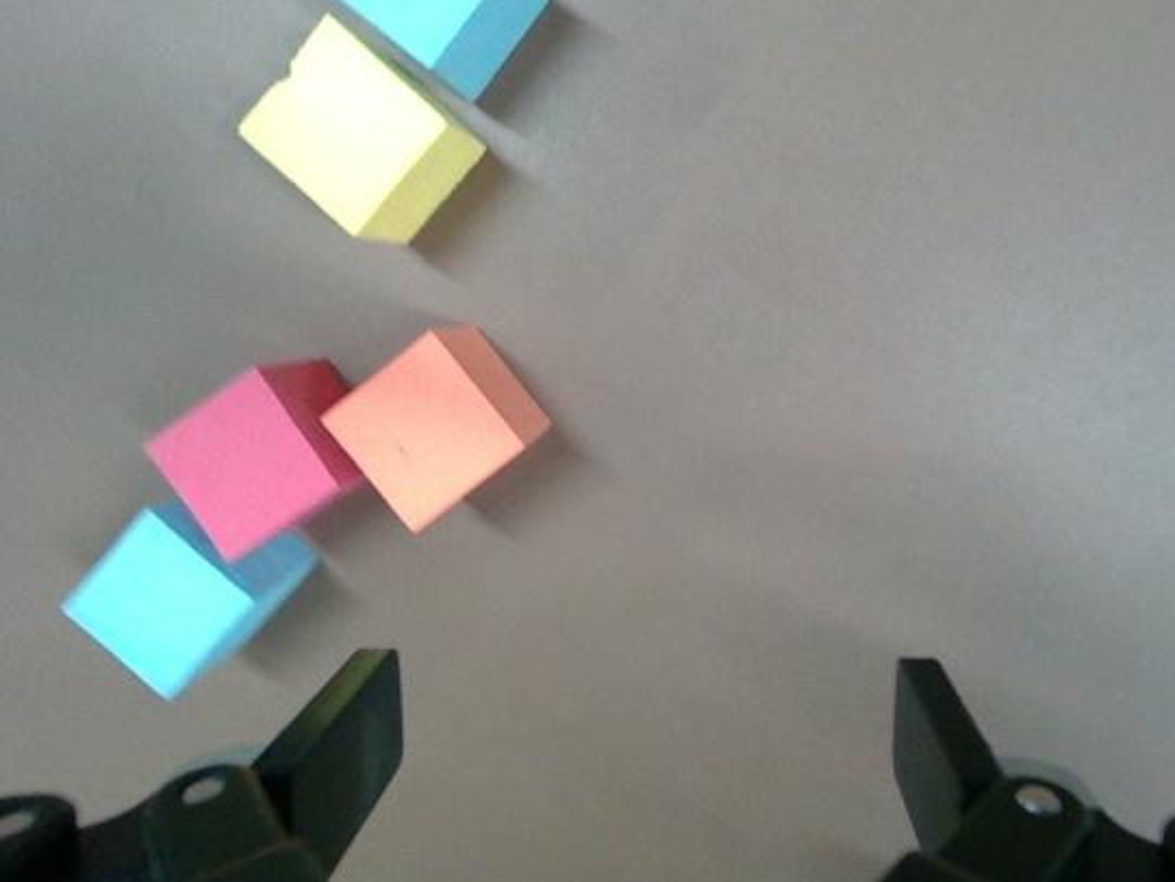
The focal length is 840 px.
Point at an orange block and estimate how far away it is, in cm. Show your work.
Pixel: (441, 418)
Edges: (367, 476), (505, 368)
Size in pixels = sqrt((505 - 367)^2 + (476 - 368)^2) = 175 px
Physical size ≈ 7.5 cm
Distance from the camera = focal length * physical size / size in pixels = 840 * 7.5 / 175 = 36.0 cm
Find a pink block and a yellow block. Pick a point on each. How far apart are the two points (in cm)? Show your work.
Pink block: at (253, 461), depth ≈ 34.6 cm
Yellow block: at (350, 129), depth ≈ 32.9 cm
Gap in the image plane ≈ 14.0 cm
Depth gap = 34.6 - 32.9 = 1.7 cm
Distance = sqrt(gap in the image plane^2 + depth gap^2) = sqrt(14.0^2 + 1.7^2) = 14.1 cm
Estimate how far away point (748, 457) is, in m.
0.403
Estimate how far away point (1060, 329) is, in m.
0.395
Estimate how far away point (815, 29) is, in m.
0.380
